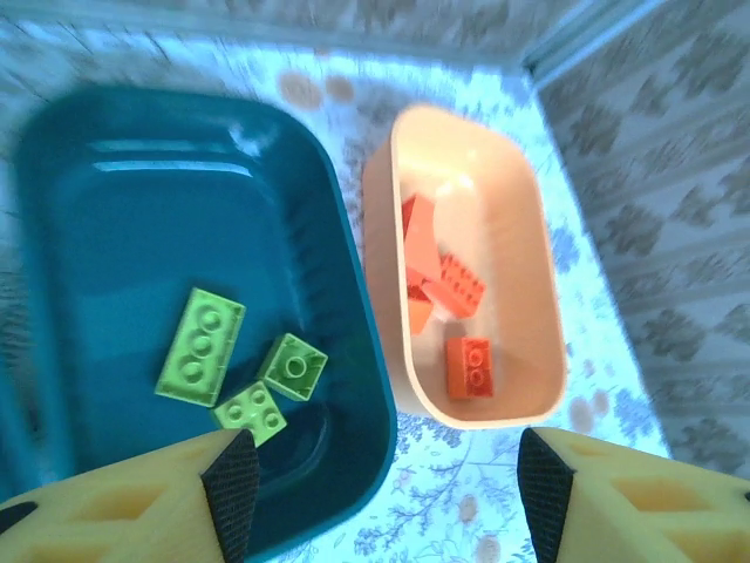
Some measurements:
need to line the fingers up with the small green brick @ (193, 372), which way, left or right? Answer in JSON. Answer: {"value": "left"}
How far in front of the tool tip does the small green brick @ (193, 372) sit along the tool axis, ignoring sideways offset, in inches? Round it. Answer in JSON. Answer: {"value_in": 6}
